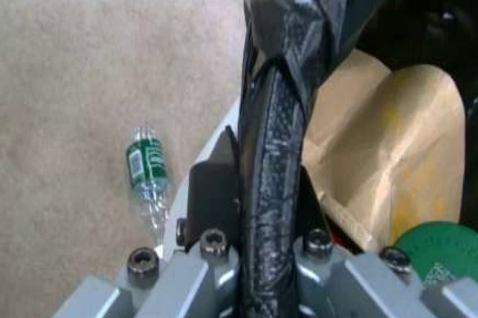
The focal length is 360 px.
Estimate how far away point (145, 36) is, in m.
0.76
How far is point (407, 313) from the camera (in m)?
0.07
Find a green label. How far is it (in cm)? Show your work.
Pixel: (147, 176)
Edge pixels: (128, 165), (164, 158)
Size in the image = sqrt((164 - 128)^2 + (165 - 158)^2) = 37 px
Physical size ≈ 5.8 cm
Depth = focal length * physical size / size in the image = 360 * 5.8 / 37 = 56.4 cm
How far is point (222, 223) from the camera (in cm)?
9.9
